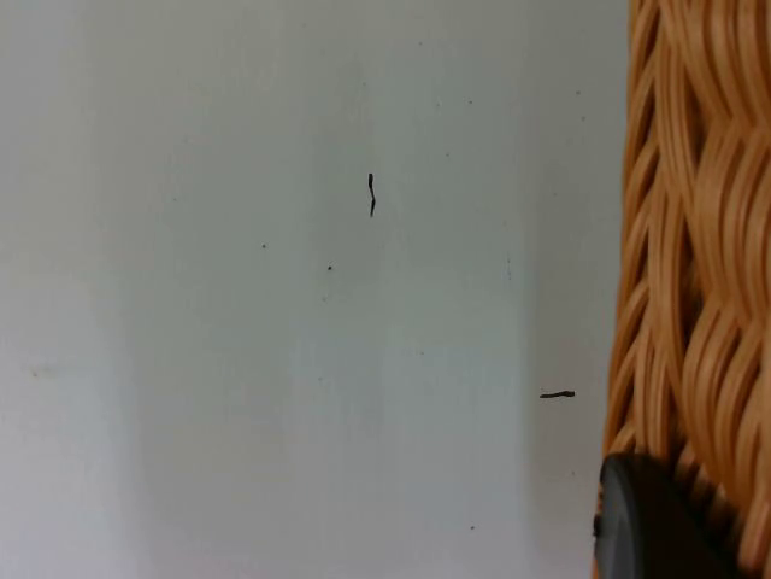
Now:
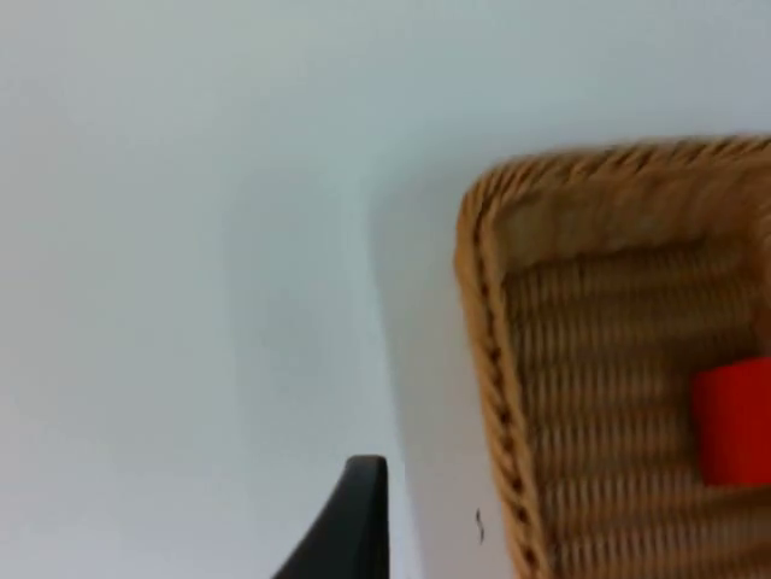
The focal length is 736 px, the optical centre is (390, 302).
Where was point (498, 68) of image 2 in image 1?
out of view
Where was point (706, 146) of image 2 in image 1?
out of view
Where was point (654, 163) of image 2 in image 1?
out of view
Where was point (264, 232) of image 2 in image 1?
out of view
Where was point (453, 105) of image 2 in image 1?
out of view
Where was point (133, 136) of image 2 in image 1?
out of view
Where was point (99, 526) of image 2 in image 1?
out of view
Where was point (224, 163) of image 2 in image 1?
out of view
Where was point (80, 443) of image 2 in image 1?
out of view
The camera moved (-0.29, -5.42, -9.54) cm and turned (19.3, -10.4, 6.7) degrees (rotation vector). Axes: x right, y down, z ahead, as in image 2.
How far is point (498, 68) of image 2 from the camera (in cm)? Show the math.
Match in image 1: out of view, so can't triangulate
Depth ≈ 37.8 cm
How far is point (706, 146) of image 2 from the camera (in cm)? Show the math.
Match in image 1: out of view, so can't triangulate
Depth ≈ 31.3 cm
